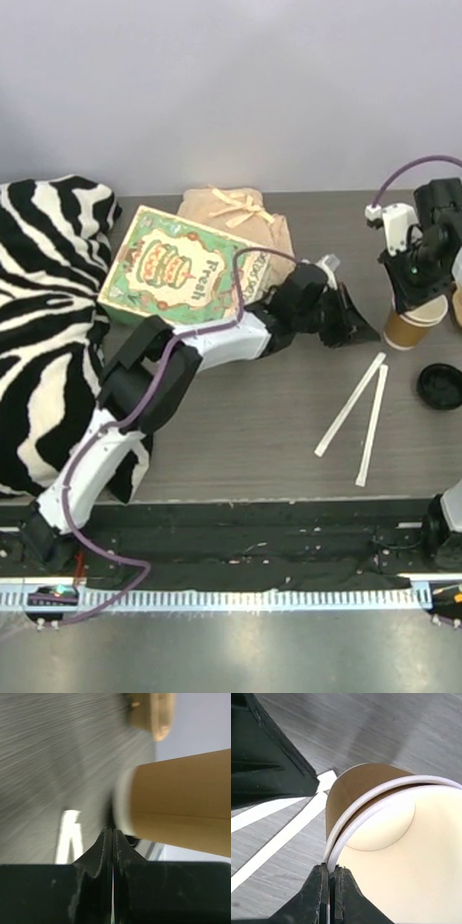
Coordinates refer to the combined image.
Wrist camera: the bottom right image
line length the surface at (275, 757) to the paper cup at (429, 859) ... 0.111 metres
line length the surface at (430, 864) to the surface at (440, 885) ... 0.016 metres
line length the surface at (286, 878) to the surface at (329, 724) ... 0.164 metres
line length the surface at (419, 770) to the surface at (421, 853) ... 0.117 metres
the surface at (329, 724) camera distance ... 0.278 metres
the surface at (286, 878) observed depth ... 0.334 metres
